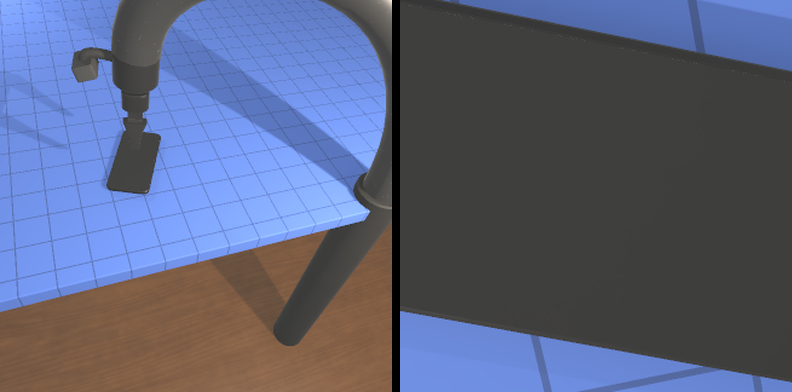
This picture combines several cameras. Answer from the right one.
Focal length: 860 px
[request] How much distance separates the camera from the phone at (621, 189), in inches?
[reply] Roughly 7.9 in from the viewpoint.
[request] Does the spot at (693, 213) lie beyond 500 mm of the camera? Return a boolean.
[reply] False
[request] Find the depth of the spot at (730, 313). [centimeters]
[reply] Maybe 21.1 cm.
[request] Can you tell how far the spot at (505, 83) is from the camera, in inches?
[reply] The camera is 7.6 in from the spot at (505, 83).
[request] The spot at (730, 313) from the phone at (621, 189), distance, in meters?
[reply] I'd say 0.041 m.
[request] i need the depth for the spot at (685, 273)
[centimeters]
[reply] Approximately 20.8 cm.
